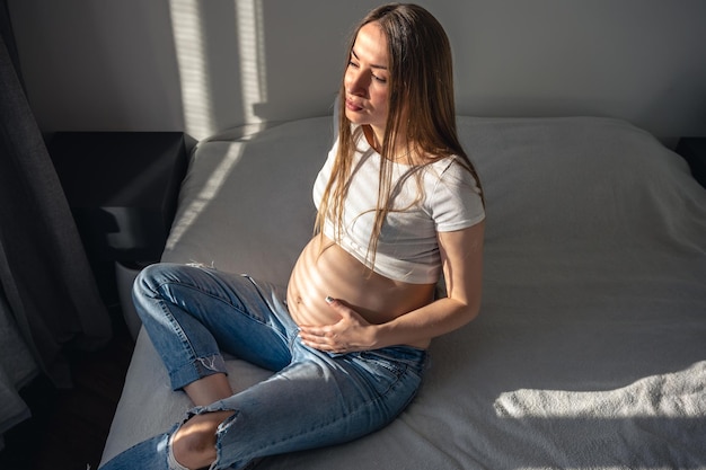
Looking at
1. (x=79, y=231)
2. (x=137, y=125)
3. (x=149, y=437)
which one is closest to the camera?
(x=149, y=437)

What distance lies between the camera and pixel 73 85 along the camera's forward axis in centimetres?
174

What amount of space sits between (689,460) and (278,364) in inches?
29.1

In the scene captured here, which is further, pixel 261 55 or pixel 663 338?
pixel 261 55

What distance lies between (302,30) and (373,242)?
2.89 feet

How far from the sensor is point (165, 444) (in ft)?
3.14

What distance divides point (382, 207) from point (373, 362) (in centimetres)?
27

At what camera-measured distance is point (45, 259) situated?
151 centimetres

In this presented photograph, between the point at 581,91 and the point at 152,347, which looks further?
the point at 581,91

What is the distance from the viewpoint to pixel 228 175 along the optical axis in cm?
169

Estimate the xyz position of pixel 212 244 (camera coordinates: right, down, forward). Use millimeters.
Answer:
(-325, 21, 1465)

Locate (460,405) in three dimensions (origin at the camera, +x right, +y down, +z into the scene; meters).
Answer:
(0.20, 0.31, 1.15)

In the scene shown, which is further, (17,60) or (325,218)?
(17,60)

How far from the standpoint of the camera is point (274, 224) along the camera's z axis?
1.54 metres

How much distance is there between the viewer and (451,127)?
1.04 meters

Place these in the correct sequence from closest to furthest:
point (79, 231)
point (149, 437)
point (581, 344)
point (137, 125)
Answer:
point (149, 437)
point (581, 344)
point (79, 231)
point (137, 125)

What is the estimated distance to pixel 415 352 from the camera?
1.16 m

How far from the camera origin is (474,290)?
108cm

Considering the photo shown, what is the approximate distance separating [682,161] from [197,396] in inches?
60.9

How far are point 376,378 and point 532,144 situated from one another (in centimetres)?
93

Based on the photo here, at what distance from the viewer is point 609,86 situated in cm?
191

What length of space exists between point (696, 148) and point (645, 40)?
38 centimetres

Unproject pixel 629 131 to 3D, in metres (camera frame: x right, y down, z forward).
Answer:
(0.79, -0.30, 1.80)
